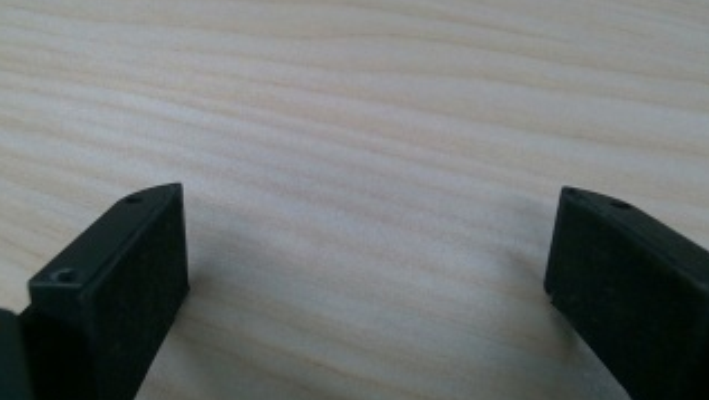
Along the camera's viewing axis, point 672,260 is 0.07 m out.
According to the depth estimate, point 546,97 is 0.13 m from the camera.
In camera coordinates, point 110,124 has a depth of 0.12 m.
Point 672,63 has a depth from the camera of 0.14 m.
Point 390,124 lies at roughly 0.12 m from the camera.
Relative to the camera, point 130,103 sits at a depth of 0.12 m.
